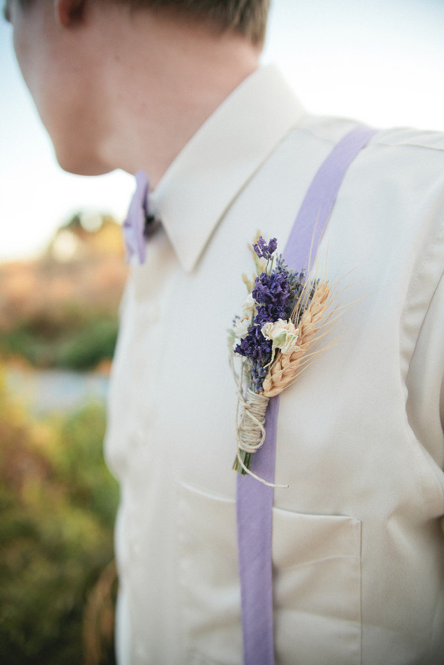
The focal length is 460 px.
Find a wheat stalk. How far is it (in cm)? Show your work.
Position in the image: (305, 341)
Endpoints: (272, 396), (329, 285)
Size in pixels = √((329 - 272)² + (396 - 285)²) = 125 px
True size ≈ 6.5 cm
Depth = focal length · true size / size in pixels = 460 · 6.5 / 125 = 23.9 cm
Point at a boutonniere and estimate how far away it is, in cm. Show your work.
Position in the image: (272, 340)
Endpoints: (241, 473), (275, 238)
Size in pixels = √((275 - 241)² + (473 - 238)²) = 237 px
True size ≈ 12.5 cm
Depth = focal length · true size / size in pixels = 460 · 12.5 / 237 = 24.3 cm
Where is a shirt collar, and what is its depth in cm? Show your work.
Position in the image: (223, 161)
Endpoints: (169, 238), (280, 75)
Size in pixels = √((280 - 169)² + (238 - 75)²) = 197 px
True size ≈ 13.7 cm
Depth = focal length · true size / size in pixels = 460 · 13.7 / 197 = 32.0 cm
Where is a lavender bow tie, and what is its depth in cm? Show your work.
Position in the image: (139, 220)
Endpoints: (139, 262), (143, 171)
Size in pixels = √((143 - 139)² + (262 - 171)²) = 91 px
True size ≈ 6.6 cm
Depth = focal length · true size / size in pixels = 460 · 6.6 / 91 = 33.4 cm
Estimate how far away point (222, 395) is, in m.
0.282
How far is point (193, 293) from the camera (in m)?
0.318
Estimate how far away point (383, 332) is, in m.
0.243
